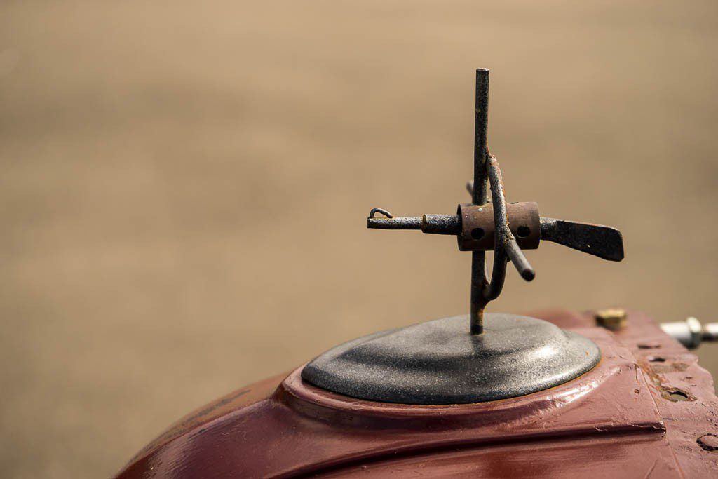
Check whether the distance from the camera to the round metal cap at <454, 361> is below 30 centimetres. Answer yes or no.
no
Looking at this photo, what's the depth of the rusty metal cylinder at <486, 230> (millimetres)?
I'd say 425 millimetres.
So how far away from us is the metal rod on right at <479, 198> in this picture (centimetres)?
Roughly 43.7 centimetres.
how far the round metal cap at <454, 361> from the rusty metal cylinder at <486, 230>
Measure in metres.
The distance is about 0.051 metres.
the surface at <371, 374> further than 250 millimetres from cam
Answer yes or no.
yes
